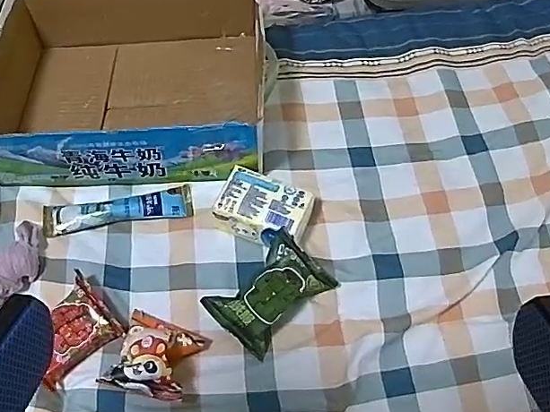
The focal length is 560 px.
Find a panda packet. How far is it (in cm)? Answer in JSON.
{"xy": [153, 355], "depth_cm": 47.8}
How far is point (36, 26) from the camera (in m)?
0.746
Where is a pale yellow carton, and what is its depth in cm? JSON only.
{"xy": [266, 207], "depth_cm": 58.5}
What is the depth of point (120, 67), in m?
0.757
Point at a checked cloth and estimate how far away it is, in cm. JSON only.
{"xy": [467, 214], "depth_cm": 61.9}
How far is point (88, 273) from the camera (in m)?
0.570
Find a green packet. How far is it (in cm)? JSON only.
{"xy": [272, 295], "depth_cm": 52.6}
